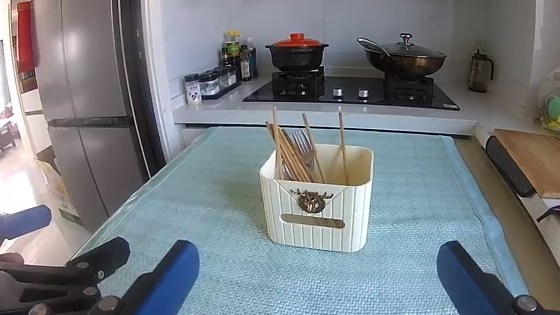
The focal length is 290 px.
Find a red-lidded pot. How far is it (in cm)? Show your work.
Position in the image: (296, 52)
Edges: (270, 53), (323, 51)
Size in pixels = √((323 − 270)² + (53 − 51)²) = 53 px
True size ≈ 20.4 cm
Depth = focal length × true size / size in pixels = 290 × 20.4 / 53 = 111.6 cm
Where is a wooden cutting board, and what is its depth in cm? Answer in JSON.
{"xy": [555, 171], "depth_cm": 46.0}
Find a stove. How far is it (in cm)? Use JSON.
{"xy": [302, 86], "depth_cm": 107.9}
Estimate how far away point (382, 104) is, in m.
0.920
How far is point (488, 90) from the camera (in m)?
1.117
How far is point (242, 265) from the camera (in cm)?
41.1
